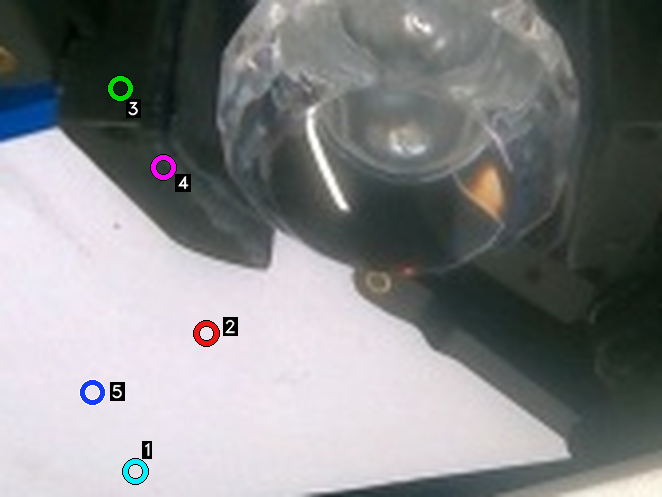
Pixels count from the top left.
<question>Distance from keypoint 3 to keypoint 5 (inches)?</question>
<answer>About 14.4in.</answer>
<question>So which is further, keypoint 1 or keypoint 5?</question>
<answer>Keypoint 1.</answer>
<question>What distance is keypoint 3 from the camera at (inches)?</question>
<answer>About 3.0in.</answer>
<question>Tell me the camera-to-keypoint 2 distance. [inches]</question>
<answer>About 14.7in.</answer>
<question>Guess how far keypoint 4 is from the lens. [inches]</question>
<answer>About 3.3in.</answer>
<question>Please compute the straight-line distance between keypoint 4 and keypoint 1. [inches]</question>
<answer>About 17.3in.</answer>
